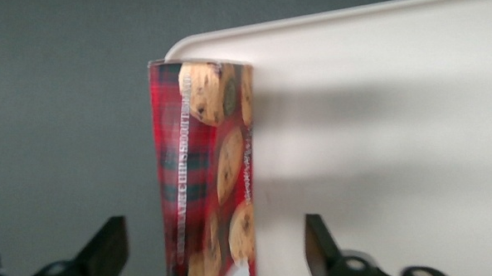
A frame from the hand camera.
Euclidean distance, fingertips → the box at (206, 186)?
1.8 cm
